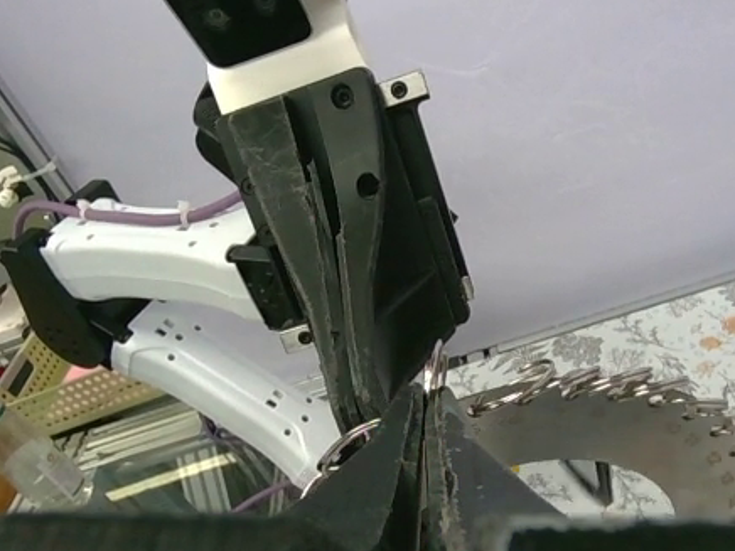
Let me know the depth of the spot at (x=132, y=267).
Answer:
45.1 centimetres
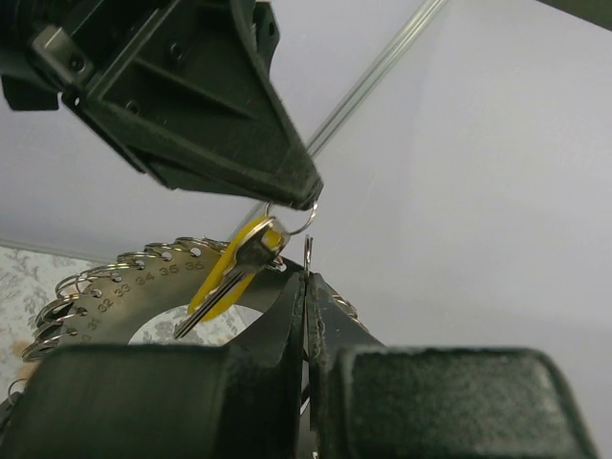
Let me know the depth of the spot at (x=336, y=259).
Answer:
83.6 centimetres
